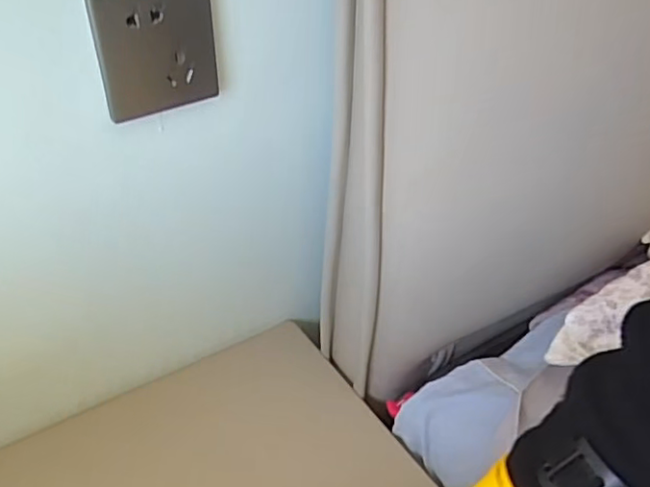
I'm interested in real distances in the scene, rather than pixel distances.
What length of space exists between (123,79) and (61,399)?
335mm

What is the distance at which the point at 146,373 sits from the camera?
595mm

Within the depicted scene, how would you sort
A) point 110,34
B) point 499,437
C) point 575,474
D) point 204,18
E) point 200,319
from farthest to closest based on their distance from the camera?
1. point 200,319
2. point 499,437
3. point 204,18
4. point 110,34
5. point 575,474

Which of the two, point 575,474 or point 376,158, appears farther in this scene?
point 376,158

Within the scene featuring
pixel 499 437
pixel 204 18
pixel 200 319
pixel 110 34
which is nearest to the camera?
pixel 110 34

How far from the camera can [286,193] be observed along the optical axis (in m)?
0.60

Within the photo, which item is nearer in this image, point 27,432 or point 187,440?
point 27,432

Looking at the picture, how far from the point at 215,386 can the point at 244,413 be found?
45mm

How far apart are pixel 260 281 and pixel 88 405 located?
22.4 cm

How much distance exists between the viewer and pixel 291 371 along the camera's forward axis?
645 mm

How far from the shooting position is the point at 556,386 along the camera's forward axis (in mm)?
514

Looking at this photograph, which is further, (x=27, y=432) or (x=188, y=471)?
(x=188, y=471)

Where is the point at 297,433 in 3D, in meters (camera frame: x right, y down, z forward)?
(-0.032, 0.212, 0.644)

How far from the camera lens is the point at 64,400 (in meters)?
0.56

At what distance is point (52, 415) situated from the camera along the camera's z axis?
21.83 inches

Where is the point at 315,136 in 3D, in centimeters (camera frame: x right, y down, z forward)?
(-1.3, -9.9, 58.1)

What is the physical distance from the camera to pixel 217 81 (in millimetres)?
453

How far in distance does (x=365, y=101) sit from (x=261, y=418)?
1.140ft

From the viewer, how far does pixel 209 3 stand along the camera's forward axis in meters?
0.43

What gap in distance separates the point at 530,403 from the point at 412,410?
0.10 m

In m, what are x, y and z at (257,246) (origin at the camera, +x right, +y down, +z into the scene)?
(-0.072, 0.004, 0.611)

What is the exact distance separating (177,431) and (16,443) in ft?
0.55

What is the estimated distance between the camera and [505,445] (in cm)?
49.9
